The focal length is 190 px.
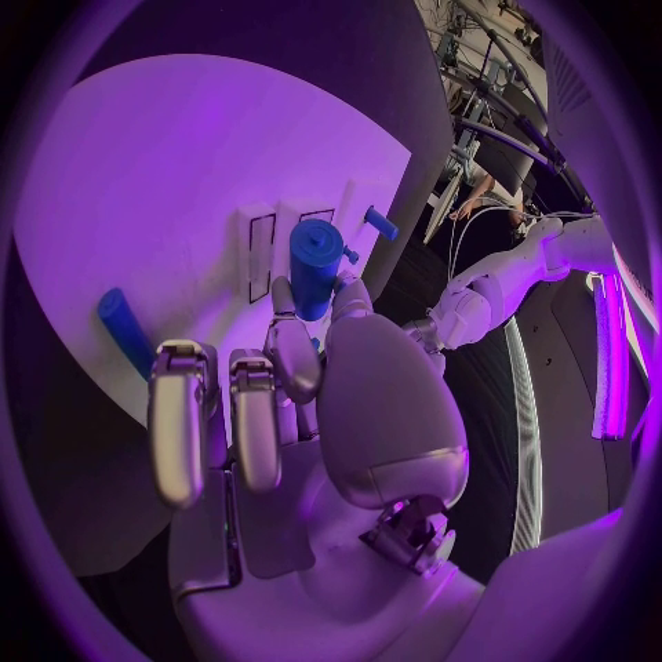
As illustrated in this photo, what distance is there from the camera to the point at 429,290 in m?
1.623

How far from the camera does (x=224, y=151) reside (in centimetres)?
6.7

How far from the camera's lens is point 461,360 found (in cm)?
125.0

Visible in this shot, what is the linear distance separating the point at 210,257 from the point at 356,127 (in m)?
0.143

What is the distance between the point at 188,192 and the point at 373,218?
19.8 centimetres

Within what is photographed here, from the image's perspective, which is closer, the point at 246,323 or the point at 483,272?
the point at 246,323

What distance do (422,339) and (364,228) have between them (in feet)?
0.683

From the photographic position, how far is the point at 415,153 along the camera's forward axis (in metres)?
0.244

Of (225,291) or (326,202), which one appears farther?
(326,202)

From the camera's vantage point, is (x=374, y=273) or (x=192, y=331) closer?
(x=192, y=331)

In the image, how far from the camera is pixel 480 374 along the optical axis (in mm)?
1265

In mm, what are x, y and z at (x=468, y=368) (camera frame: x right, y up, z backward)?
(1161, -252, -1232)

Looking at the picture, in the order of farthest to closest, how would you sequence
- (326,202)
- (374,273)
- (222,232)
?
(374,273), (326,202), (222,232)

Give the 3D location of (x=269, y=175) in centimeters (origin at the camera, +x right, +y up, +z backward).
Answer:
(-3.4, 7.6, -9.6)

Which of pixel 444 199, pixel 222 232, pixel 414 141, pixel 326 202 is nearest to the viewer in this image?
pixel 222 232

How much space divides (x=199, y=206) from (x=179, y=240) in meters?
0.017

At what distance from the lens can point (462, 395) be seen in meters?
1.078

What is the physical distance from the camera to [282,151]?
0.091m

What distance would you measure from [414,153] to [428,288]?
1623mm

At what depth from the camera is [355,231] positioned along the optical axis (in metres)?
0.217

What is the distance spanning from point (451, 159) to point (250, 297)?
5.208 feet

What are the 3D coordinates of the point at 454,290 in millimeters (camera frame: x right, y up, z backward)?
(250, 62, -305)

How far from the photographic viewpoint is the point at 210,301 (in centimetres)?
11.1
